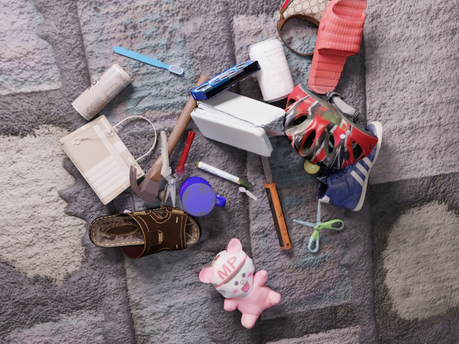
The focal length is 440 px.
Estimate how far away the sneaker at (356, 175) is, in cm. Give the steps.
Edge pixels: (375, 121), (348, 209)
Physical span parallel to the image plane ≈ 23.2 cm
Span in the image = √((375 - 348)² + (209 - 121)²) = 92 px
Distance = focal length · physical span / span in the image = 440 · 23.2 / 92 = 111.0 cm
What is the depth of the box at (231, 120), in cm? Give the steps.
Edge pixels: (190, 114), (269, 141)
Physical span parallel to the image plane ≈ 18.8 cm
Span in the image = √((269 - 190)² + (141 - 114)²) = 83 px
Distance = focal length · physical span / span in the image = 440 · 18.8 / 83 = 99.7 cm
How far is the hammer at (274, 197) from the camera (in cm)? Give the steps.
Edge pixels: (272, 130), (280, 248)
Physical span parallel to the image plane ≈ 29.8 cm
Span in the image = √((280 - 272)² + (248 - 130)²) = 118 px
Distance = focal length · physical span / span in the image = 440 · 29.8 / 118 = 111.1 cm
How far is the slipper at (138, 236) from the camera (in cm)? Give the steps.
Edge pixels: (91, 241), (199, 225)
Physical span parallel to the image plane ≈ 25.9 cm
Span in the image = √((199 - 91)² + (241 - 225)²) = 109 px
Distance = focal length · physical span / span in the image = 440 · 25.9 / 109 = 104.6 cm
